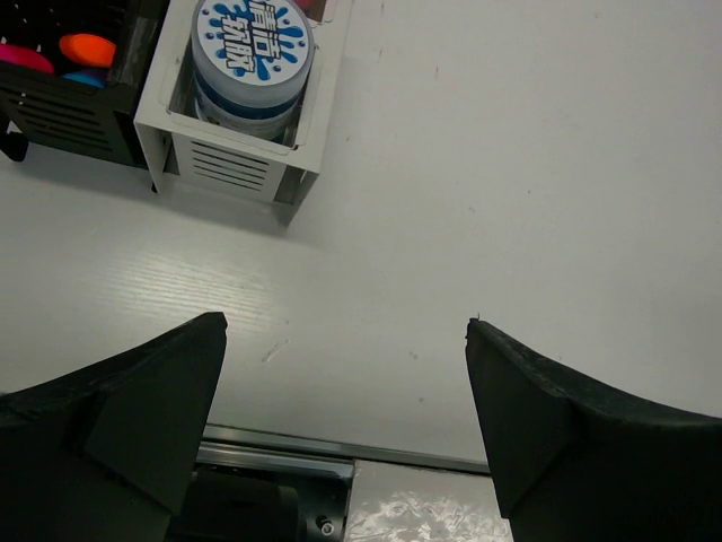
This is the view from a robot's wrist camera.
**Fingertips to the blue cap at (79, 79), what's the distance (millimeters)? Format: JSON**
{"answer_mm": 221}

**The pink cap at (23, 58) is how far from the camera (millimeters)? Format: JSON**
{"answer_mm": 248}

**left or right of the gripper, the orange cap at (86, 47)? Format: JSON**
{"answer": "left"}

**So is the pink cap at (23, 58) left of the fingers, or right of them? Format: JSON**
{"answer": "left"}

